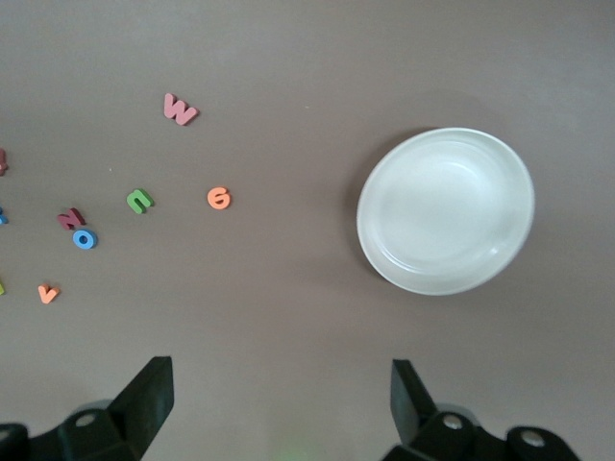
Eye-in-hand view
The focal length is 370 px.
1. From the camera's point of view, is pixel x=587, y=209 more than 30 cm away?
Yes.
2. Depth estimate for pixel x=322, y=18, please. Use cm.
37.9 cm.
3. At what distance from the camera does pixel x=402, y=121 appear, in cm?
41.1 cm.
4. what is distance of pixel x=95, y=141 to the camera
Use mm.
424 mm.
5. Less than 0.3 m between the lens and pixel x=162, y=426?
No.
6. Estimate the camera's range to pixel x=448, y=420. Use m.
0.104 m.
